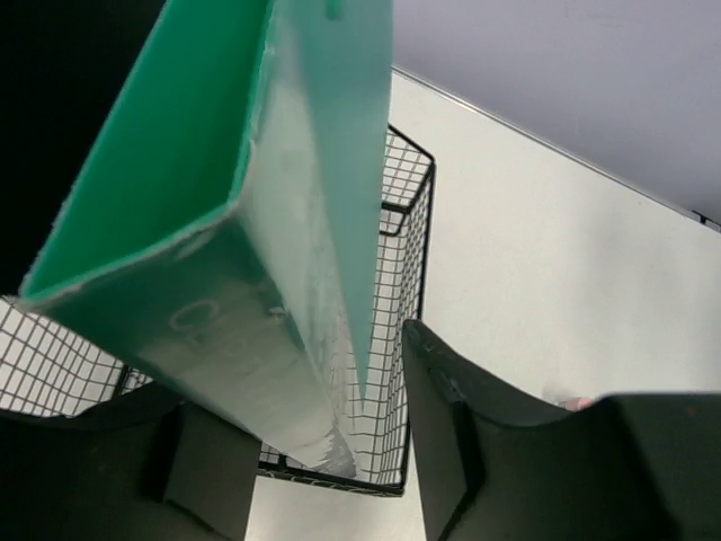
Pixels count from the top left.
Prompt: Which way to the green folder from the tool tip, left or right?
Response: left

